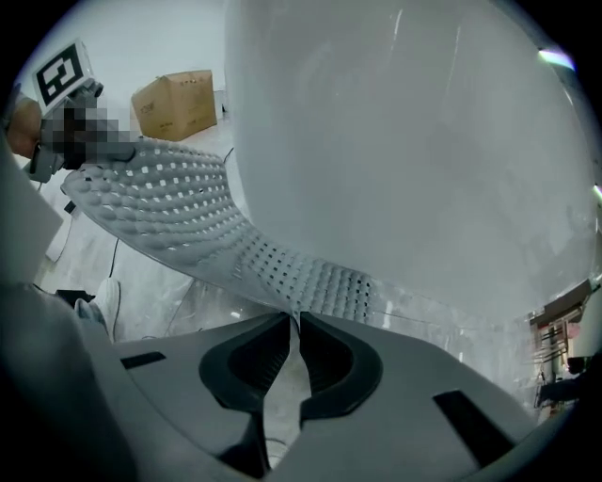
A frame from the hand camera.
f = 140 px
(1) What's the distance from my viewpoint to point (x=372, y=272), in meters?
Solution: 0.365 meters.
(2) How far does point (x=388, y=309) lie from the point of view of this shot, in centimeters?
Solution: 33.3 centimeters.
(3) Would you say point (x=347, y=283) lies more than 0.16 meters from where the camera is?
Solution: Yes.
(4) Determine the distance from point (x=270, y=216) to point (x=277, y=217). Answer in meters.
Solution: 0.022 meters.
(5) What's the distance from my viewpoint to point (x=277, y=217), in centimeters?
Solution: 35.1 centimeters.
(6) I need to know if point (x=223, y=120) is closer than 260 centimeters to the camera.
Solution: Yes.
